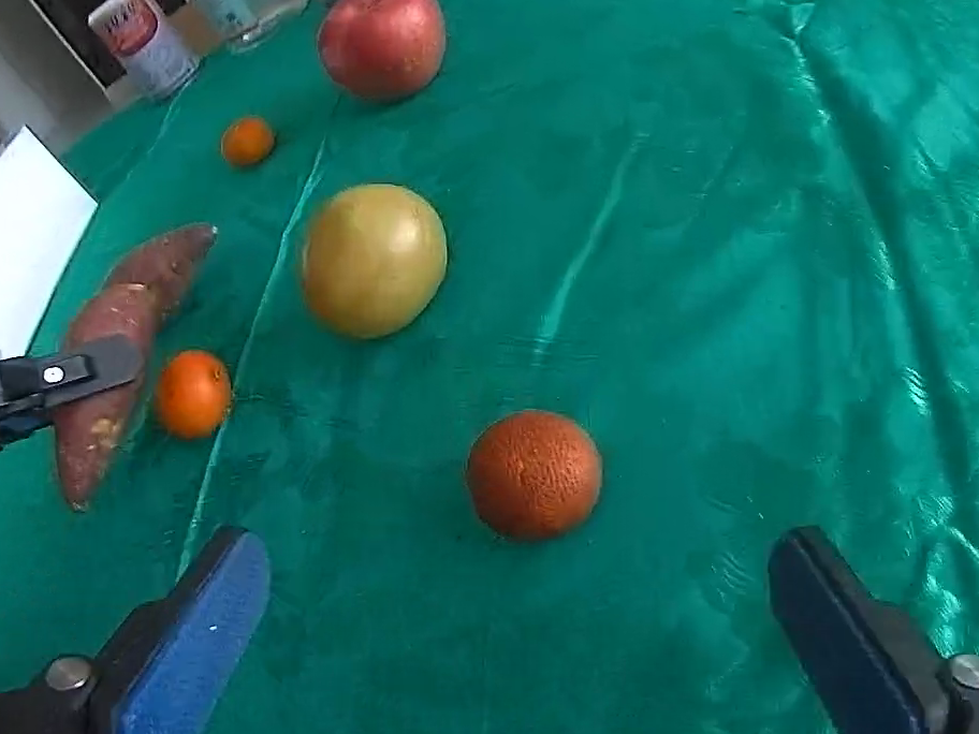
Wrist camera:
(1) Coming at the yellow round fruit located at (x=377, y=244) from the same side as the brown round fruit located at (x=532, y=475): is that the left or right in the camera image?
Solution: right
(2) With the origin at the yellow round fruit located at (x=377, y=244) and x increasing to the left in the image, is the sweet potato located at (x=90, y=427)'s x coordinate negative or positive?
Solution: positive
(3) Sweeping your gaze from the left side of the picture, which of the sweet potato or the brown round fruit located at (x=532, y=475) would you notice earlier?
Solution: the sweet potato
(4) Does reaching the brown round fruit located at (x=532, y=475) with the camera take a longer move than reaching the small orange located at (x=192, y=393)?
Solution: no
